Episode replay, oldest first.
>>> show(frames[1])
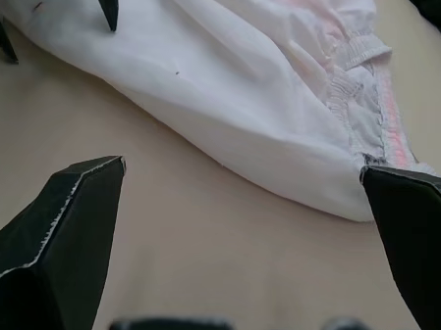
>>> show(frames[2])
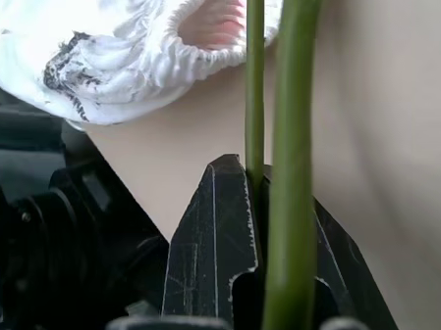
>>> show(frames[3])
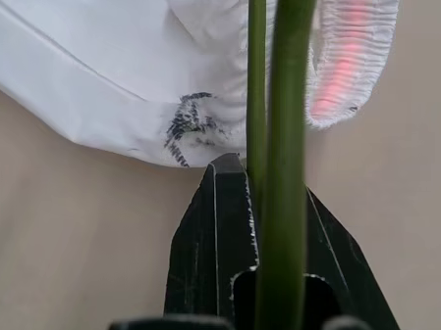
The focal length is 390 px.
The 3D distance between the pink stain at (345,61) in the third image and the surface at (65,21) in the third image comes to 12.4 centimeters.
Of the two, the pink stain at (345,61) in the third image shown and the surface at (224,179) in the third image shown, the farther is the pink stain at (345,61) in the third image shown.
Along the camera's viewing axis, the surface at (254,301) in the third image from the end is 20.6 centimeters out.
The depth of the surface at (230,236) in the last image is 6.5 centimeters.
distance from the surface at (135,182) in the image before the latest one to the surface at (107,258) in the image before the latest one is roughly 15.3 centimeters
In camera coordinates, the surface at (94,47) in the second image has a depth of 13.1 centimeters.
